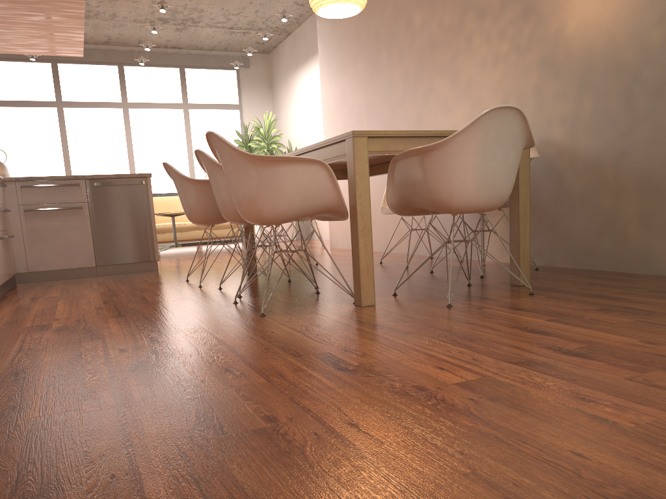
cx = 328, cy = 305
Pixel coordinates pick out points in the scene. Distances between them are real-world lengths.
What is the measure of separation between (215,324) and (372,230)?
12.8ft

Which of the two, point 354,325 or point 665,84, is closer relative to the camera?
point 354,325

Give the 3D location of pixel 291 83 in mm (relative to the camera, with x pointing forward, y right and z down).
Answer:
(9812, -643, -3793)

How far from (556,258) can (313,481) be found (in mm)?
3306

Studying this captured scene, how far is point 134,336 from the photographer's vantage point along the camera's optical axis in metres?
2.36

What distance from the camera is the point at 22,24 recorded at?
241 inches

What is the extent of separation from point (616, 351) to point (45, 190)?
4.75 m

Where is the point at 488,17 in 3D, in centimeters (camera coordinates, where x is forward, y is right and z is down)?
(416, 116, -209)

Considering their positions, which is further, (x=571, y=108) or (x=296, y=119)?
(x=296, y=119)

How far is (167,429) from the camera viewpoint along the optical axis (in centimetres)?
128

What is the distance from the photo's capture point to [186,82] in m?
10.1

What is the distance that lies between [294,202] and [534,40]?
2282 mm

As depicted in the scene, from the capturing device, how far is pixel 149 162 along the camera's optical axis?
396 inches

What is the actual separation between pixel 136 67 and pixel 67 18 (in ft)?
12.8

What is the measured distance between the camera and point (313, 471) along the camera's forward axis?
103 centimetres

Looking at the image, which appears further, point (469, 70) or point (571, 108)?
point (469, 70)

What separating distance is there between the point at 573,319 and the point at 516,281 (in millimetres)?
957

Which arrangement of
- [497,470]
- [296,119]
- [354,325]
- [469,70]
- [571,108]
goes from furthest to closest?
[296,119]
[469,70]
[571,108]
[354,325]
[497,470]

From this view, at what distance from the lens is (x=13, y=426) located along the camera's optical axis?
4.47 ft

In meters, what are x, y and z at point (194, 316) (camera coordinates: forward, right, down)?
(2.74, -0.64, 0.06)

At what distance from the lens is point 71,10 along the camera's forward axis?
580 centimetres

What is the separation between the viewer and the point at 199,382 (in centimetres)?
164

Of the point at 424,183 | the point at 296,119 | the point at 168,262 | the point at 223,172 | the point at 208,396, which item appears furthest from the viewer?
the point at 296,119
